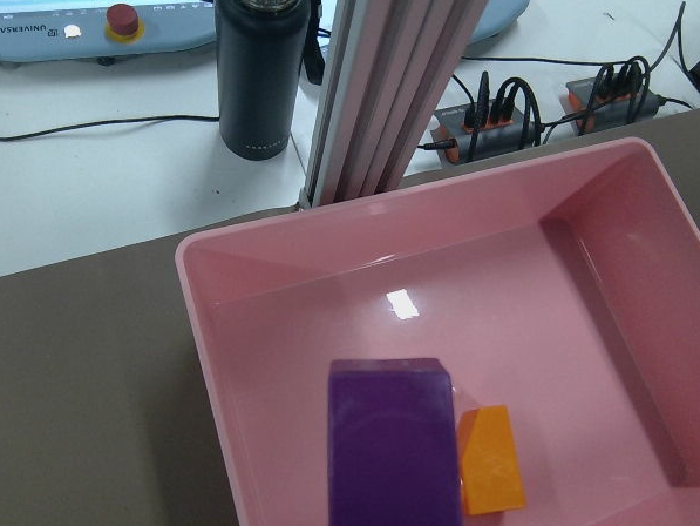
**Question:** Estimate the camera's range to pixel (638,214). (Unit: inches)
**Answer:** 15.5

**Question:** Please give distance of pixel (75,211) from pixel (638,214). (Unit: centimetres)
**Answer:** 47.8

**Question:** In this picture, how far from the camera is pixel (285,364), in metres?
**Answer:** 0.379

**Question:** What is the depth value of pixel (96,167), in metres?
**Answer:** 0.530

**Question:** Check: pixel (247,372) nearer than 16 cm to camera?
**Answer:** no

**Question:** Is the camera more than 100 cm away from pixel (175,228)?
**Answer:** no

